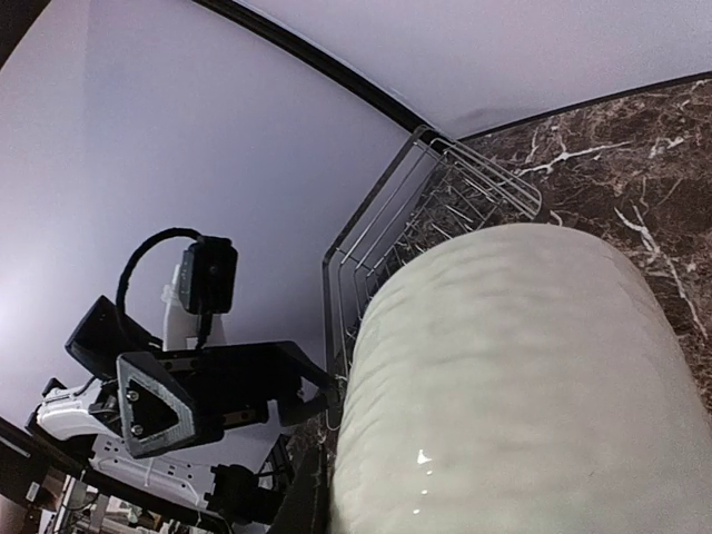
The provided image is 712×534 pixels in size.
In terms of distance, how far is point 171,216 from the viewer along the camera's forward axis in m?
0.656

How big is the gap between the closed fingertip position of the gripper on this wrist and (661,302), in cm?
28.9

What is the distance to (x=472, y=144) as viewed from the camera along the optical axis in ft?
2.150

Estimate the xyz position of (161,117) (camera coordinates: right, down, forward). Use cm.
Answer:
(-34.9, -28.6, 62.9)

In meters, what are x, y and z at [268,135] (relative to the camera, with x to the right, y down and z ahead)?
(-0.149, -0.256, 0.698)

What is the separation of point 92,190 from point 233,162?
0.921 ft

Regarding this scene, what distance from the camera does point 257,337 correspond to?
729 mm

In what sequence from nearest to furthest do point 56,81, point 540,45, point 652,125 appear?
point 652,125
point 540,45
point 56,81

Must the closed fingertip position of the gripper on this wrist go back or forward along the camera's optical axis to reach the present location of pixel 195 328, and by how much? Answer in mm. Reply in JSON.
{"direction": "forward", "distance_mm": 161}

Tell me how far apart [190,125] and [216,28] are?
217 mm

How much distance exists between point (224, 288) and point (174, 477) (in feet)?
1.324

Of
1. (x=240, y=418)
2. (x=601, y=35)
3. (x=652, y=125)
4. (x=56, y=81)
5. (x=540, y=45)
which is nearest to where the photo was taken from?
(x=240, y=418)

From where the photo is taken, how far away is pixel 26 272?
56.6cm

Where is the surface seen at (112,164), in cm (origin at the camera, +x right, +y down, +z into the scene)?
(-43.8, -19.5, 60.8)

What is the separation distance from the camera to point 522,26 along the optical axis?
0.385 m

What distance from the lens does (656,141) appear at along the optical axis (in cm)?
28.6

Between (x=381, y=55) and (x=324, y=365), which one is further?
(x=324, y=365)

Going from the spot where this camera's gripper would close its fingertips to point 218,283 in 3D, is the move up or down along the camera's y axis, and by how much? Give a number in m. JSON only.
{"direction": "up", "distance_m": 0.042}

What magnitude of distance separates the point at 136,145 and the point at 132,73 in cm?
15.0

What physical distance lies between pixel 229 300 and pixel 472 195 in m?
0.449

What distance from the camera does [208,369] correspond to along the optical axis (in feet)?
0.807

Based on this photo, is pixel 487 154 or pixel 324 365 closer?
pixel 487 154

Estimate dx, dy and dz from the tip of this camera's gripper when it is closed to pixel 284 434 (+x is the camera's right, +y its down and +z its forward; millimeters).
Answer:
(-131, 300, 655)

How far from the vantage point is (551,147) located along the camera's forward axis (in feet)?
1.462

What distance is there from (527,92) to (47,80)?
0.887 meters

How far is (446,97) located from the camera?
2.090ft

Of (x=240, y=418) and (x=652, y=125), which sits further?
(x=652, y=125)
